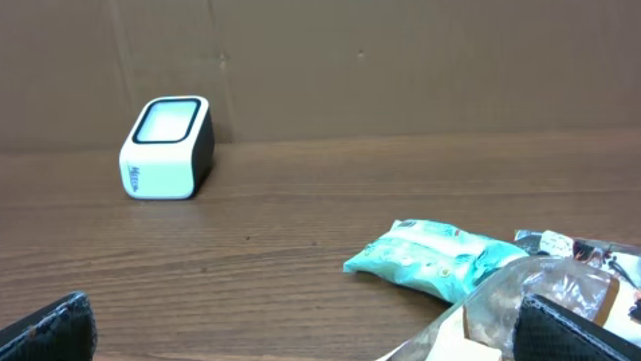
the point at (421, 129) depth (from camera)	64.0 cm.
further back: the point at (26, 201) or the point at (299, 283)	The point at (26, 201).
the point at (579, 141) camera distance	57.3 cm.
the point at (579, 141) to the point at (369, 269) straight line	38.3 cm.
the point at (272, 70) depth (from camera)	61.3 cm.
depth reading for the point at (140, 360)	31.6 cm.
